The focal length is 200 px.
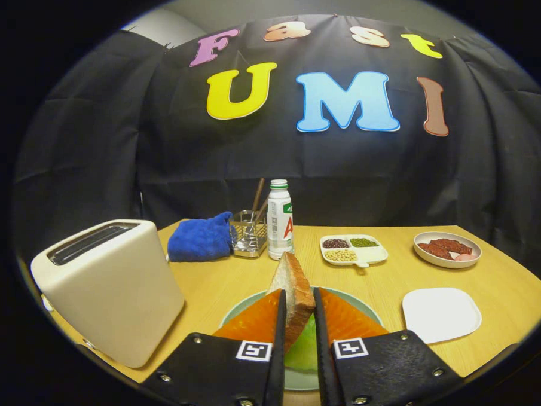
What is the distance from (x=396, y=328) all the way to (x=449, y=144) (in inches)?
30.02

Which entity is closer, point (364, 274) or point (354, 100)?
point (364, 274)

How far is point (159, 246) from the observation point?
0.233 metres

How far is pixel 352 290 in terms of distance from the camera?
1.001 feet

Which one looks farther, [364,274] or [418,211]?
[418,211]

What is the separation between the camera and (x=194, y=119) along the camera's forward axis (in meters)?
0.745

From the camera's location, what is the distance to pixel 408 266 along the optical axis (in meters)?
0.347

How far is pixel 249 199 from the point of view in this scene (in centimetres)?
74.1

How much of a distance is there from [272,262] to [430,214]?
62.7cm

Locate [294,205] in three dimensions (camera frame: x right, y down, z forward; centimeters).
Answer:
(8.5, 1.2, 69.4)

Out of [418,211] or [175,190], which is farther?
[175,190]

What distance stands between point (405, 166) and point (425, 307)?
1.794 ft

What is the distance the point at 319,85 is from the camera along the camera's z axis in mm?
578

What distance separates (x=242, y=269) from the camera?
16.28 inches

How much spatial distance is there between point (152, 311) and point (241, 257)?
308 millimetres

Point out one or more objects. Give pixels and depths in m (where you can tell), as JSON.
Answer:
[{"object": "pale green plate", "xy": [237, 310]}, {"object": "empty white square tray", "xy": [440, 313], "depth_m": 0.166}, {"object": "white bottle", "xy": [280, 217], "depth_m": 0.429}, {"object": "blue cloth", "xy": [201, 236], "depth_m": 0.477}, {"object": "green leaf", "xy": [302, 349]}, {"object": "cream toaster", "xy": [111, 286]}]

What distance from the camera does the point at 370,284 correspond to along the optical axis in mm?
313

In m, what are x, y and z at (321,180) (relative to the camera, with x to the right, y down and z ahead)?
(0.173, -0.088, 0.647)
